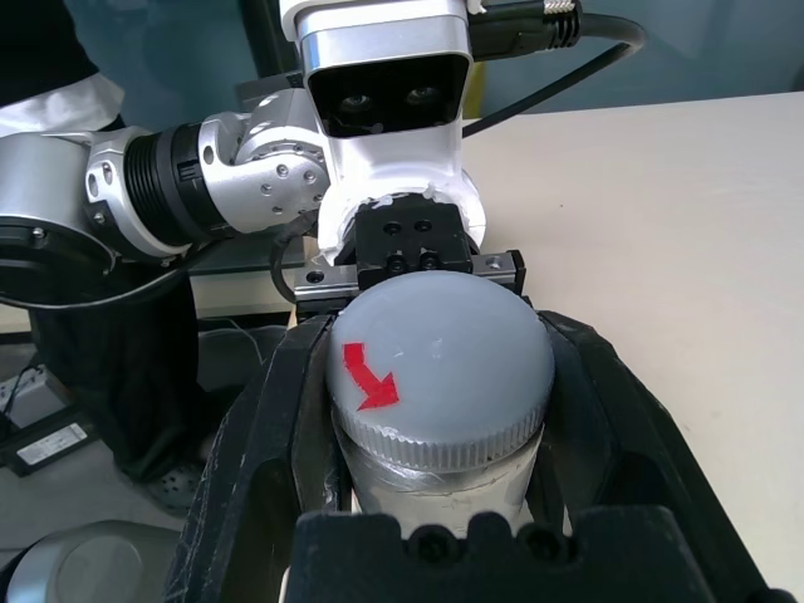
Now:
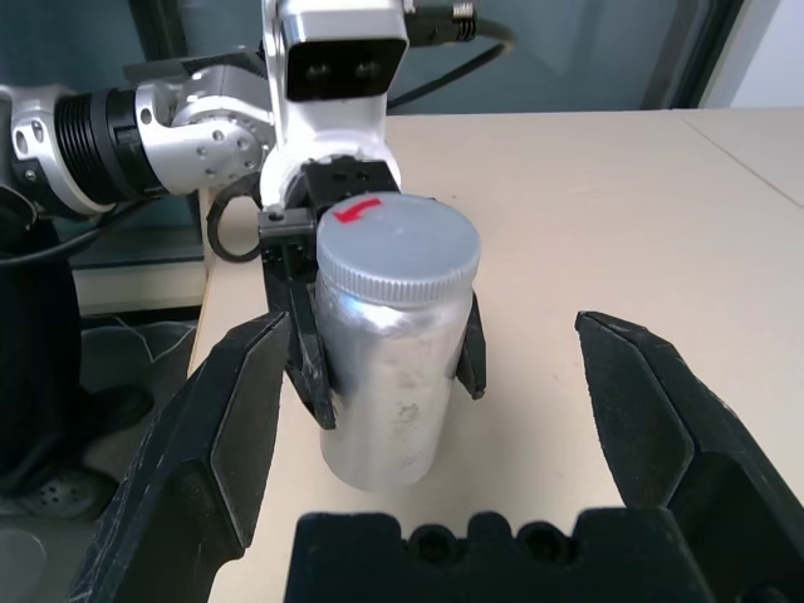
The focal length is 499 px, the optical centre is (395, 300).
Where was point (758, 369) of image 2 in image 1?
out of view
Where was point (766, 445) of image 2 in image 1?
out of view
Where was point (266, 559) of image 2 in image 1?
out of view
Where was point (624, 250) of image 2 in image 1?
[777, 269]
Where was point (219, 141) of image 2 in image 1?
[284, 176]
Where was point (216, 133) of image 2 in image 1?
[281, 168]
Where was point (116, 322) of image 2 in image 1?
[230, 324]
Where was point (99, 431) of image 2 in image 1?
[213, 427]
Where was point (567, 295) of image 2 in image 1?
[698, 326]
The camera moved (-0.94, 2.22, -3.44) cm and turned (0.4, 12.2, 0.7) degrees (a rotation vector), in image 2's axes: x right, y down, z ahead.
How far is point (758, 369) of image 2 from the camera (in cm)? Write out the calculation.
In image 1: out of view, so can't triangulate
Depth by eye ≈ 35.0 cm
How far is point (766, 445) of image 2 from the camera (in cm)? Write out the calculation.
In image 1: out of view, so can't triangulate
Depth by eye ≈ 30.3 cm
